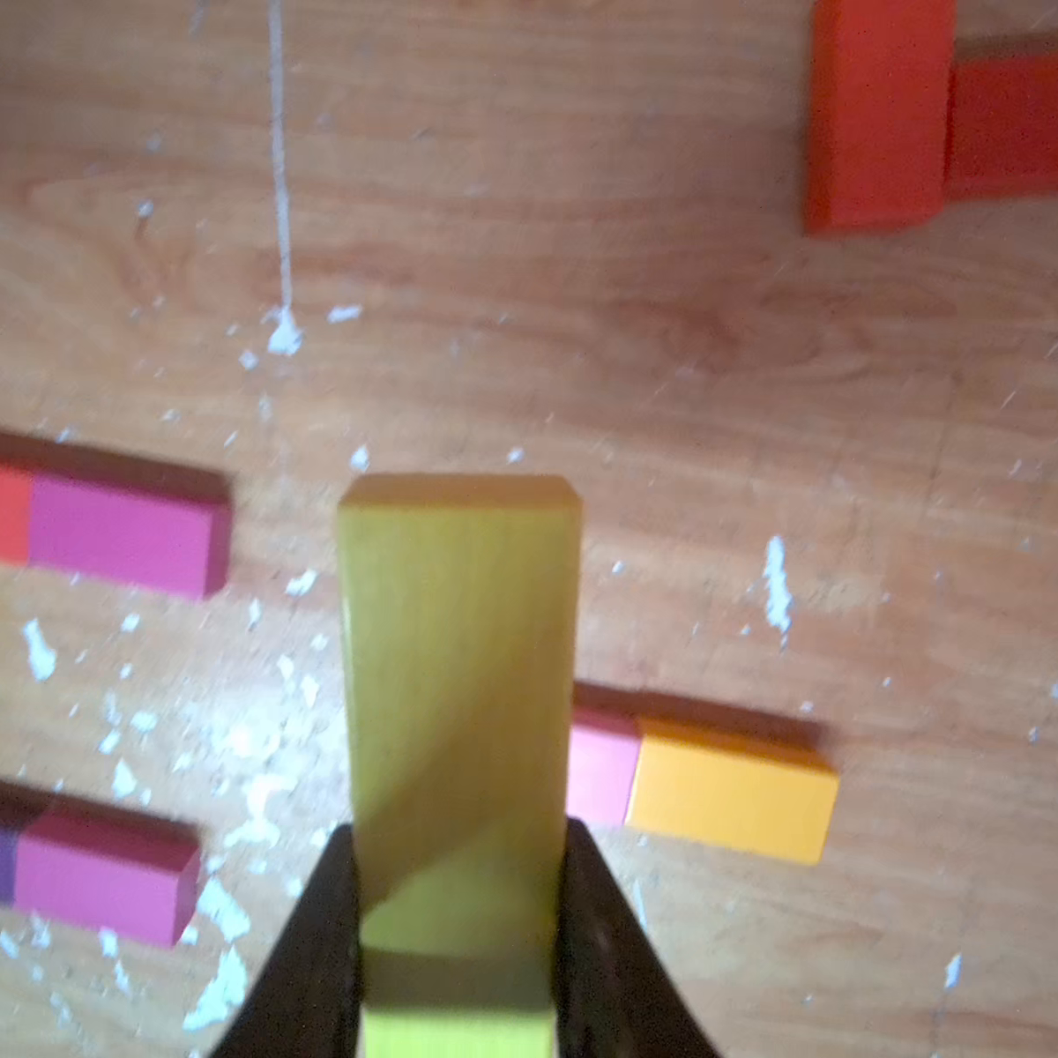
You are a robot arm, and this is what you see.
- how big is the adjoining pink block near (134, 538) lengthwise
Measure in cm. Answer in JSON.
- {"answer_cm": 6.4}
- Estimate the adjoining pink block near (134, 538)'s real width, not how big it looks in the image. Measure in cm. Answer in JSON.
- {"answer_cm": 2.8}
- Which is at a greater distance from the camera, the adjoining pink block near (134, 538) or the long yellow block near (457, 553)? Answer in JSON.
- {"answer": "adjoining pink block"}
